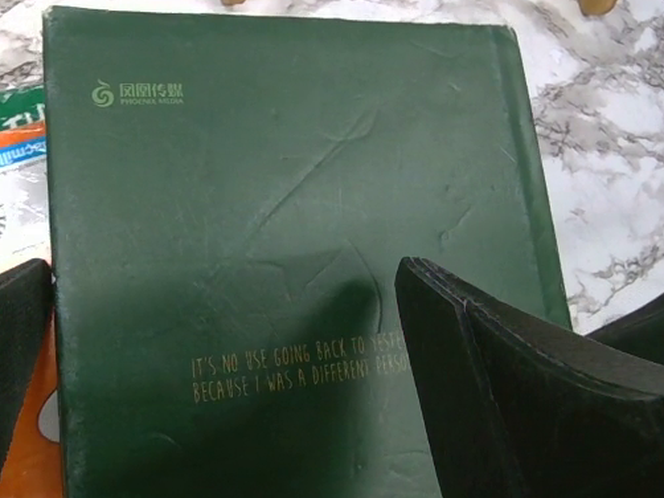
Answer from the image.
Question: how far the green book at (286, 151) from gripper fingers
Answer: 1.5in.

